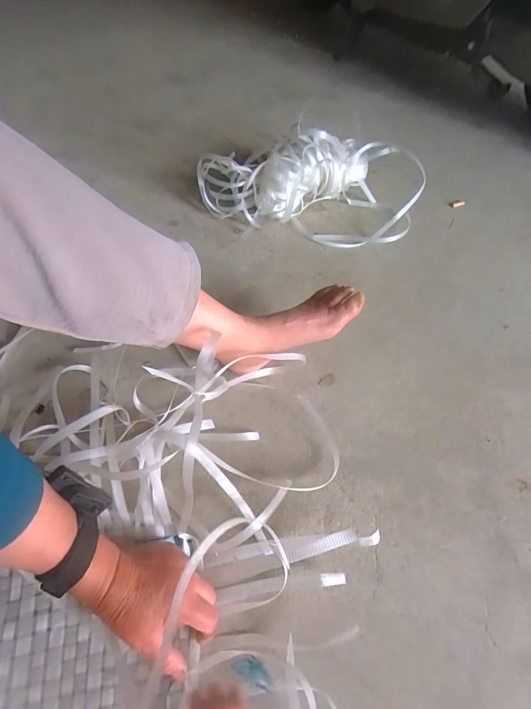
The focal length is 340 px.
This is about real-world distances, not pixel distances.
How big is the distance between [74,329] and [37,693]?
353 mm

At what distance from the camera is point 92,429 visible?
1.401 feet

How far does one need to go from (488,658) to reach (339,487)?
21.5cm

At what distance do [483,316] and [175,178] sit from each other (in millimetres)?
751

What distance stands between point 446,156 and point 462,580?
1.111 meters

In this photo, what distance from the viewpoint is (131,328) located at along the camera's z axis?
0.326 m

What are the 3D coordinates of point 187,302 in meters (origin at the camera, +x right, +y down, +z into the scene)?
(-0.079, -0.053, 0.347)

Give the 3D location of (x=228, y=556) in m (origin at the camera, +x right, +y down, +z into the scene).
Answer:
(-0.042, 0.229, 0.391)

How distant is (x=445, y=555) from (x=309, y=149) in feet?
2.274

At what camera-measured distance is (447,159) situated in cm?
101.9

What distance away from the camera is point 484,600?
0.384m

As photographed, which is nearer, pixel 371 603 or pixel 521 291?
pixel 371 603

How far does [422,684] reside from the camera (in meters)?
0.339

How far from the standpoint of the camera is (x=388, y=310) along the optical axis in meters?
0.610

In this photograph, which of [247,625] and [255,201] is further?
[255,201]

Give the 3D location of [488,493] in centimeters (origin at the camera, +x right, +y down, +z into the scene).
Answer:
(29.3, 18.1, 45.0)

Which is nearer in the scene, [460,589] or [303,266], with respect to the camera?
[460,589]

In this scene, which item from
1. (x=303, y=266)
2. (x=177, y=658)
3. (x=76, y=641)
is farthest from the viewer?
(x=303, y=266)

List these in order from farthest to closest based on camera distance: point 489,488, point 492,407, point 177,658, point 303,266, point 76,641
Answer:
1. point 303,266
2. point 492,407
3. point 489,488
4. point 76,641
5. point 177,658

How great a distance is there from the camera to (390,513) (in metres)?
0.427

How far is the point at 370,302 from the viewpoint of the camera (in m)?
0.614

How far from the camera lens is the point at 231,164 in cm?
61.2

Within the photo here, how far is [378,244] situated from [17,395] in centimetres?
68.5
